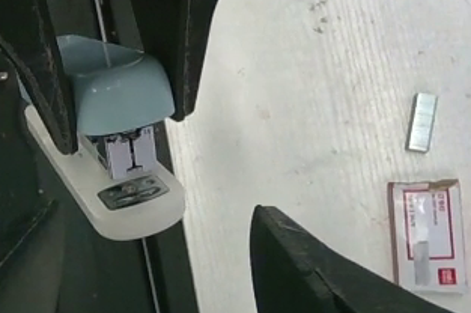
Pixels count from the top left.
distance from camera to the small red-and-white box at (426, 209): 14 in
